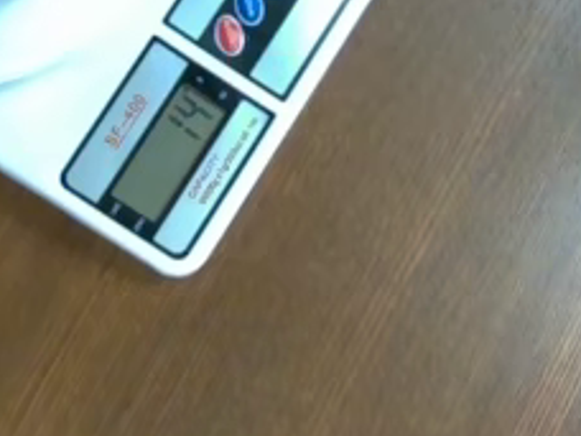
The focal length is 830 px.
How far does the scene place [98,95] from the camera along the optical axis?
307 millimetres

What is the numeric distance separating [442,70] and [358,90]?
0.035 m

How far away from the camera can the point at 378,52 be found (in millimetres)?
351

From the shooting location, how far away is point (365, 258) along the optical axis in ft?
1.094

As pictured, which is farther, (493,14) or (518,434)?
(493,14)

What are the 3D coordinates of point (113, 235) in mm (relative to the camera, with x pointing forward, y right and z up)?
(301, -66, -6)

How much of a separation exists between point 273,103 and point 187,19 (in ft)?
0.151

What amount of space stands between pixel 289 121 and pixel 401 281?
7.6 centimetres

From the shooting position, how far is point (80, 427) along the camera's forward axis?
304mm

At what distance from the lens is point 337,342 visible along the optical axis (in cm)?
32.5

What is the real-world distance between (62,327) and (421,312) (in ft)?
0.457

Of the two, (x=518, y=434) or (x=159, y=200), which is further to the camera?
(x=518, y=434)

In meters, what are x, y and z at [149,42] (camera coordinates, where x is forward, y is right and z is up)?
(0.314, -0.054, 0.067)

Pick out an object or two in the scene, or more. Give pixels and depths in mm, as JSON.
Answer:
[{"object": "scale", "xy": [210, 87], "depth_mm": 318}]

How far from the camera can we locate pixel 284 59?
1.072ft

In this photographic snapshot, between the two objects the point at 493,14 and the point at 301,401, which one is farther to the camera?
the point at 493,14

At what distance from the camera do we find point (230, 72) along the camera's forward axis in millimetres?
321

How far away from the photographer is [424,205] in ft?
1.119
